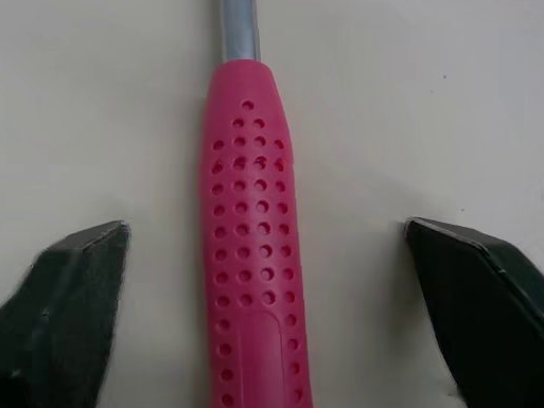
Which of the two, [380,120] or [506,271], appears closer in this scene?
[506,271]

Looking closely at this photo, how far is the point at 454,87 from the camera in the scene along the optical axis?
114 mm

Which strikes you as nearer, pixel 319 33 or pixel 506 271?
pixel 506 271

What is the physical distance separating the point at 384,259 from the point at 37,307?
0.073 metres

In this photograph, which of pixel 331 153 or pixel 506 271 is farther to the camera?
pixel 331 153

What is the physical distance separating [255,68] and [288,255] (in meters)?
0.044

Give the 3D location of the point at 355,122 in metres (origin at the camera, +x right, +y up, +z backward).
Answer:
(0.022, 0.021, -0.108)

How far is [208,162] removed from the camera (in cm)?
9.1

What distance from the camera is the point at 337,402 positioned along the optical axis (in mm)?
87

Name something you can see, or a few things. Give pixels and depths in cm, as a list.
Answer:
- hammer handle (251, 278): 8.2 cm

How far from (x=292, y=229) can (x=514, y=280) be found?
0.041m

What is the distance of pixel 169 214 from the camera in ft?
0.323

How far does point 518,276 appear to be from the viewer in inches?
2.60

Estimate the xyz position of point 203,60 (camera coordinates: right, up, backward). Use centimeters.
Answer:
(-1.8, 3.8, -10.9)

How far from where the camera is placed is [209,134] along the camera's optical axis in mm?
93

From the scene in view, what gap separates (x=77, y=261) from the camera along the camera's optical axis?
0.068 m

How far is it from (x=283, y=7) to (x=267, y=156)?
50mm

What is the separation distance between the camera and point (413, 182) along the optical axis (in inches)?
4.13
